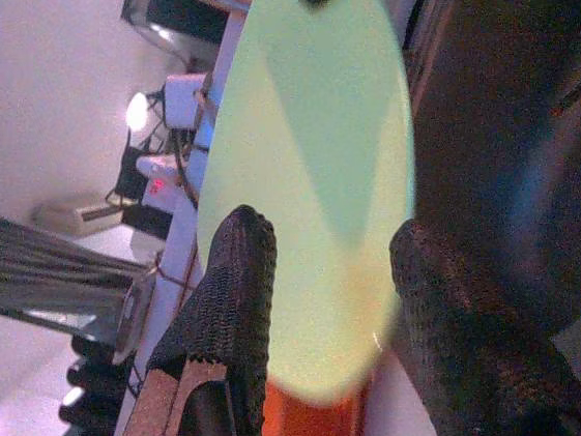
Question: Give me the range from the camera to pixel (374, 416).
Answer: 291mm

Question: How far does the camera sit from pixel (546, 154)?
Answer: 431mm

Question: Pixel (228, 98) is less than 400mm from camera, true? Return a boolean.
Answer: true

